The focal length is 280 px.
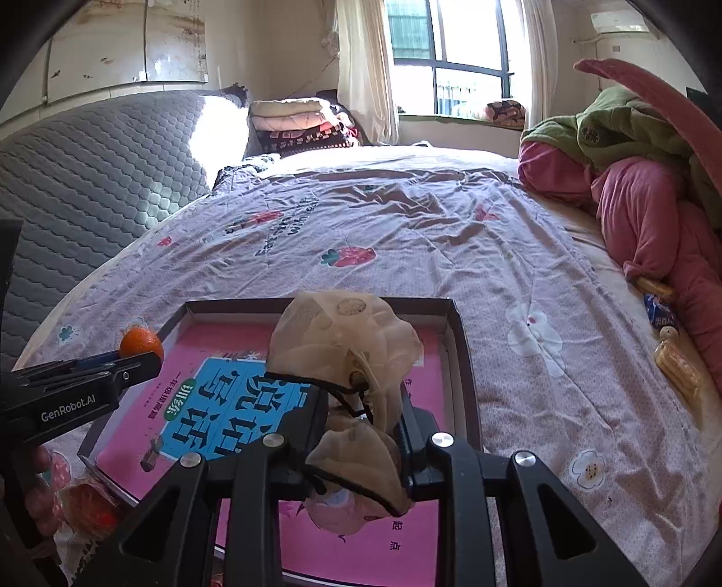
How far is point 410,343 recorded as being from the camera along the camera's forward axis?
0.107 meters

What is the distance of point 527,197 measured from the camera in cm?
55.6

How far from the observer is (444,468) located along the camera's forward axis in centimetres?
6.6

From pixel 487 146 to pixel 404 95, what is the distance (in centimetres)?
114.7

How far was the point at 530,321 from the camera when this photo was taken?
24.8cm

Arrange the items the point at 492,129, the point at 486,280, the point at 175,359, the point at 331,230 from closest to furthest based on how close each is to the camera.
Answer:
the point at 175,359 → the point at 486,280 → the point at 331,230 → the point at 492,129

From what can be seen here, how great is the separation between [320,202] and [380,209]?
0.143m

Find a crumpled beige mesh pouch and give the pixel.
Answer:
(343, 343)

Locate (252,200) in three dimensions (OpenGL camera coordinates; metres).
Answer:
(-0.278, 0.303, -0.646)

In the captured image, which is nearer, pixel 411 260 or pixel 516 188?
pixel 411 260

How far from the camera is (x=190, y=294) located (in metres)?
0.345

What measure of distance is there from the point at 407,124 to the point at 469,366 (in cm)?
268.3

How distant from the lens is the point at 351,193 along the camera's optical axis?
587mm

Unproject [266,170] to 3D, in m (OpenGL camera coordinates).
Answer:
(-0.404, 0.643, -1.056)

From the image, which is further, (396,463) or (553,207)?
(553,207)

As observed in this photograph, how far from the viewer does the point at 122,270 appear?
44.7cm

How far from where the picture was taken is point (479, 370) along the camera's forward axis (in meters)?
0.210

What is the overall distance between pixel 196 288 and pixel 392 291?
279 mm
